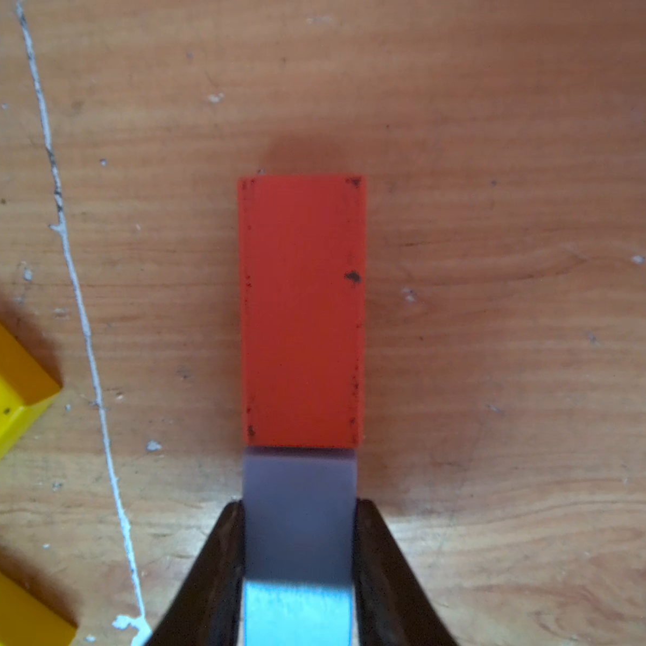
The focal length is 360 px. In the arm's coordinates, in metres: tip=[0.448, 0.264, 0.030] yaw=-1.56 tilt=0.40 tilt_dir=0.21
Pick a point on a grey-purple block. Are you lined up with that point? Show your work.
Grey-purple block: at (299, 483)
Spot straight below the gripper: (303, 521)
Gap right in the picture ≈ -0.001 m
Gap up in the picture ≈ 0.014 m
Picture right, in the arm's axes = (cos(yaw), sin(yaw)) = (cos(-1.56), sin(-1.56)) = (0.011, -1.000)
Picture up, in the arm's axes = (-sin(yaw), cos(yaw)) = (1.000, 0.011)
Move = gap right × picture right + gap up × picture up = -0.001 × (0.011, -1.000) + 0.014 × (1.000, 0.011) = (0.014, 0.001) m
Goal = tip + move = (0.448, 0.264) + (0.014, 0.001) = (0.462, 0.265) m
Distance to move = √(0.014² + 0.001²) = 0.014 m
Lined up (within 0.02 m)? 0.014 < 0.02, so yes
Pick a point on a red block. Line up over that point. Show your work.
Red block: at (302, 213)
Spot straight below the gripper: (303, 521)
Gap right in the picture ≈ 0.000 m
Gap up in the picture ≈ 0.072 m
Picture right, in the arm's axes = (cos(yaw), sin(yaw)) = (cos(-1.56), sin(-1.56)) = (0.011, -1.000)
Picture up, in the arm's axes = (-sin(yaw), cos(yaw)) = (1.000, 0.011)
Move = gap right × picture right + gap up × picture up = 0.000 × (0.011, -1.000) + 0.072 × (1.000, 0.011) = (0.072, 0.001) m
Goal = tip + move = (0.448, 0.264) + (0.072, 0.001) = (0.520, 0.265) m
Distance to move = √(0.072² + 0.001²) = 0.072 m
Lined up before the move (within 0.02 m)? 0.072 ≥ 0.02, so no
